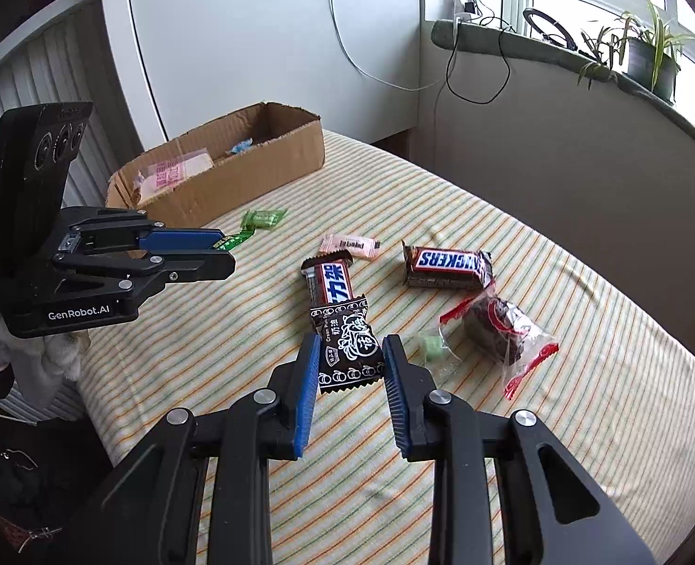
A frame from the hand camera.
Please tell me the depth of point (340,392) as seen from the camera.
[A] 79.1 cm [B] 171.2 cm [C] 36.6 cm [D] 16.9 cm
[D]
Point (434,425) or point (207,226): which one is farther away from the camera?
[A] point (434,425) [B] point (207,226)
[B]
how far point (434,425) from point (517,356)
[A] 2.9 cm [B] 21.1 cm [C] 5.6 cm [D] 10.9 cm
[D]
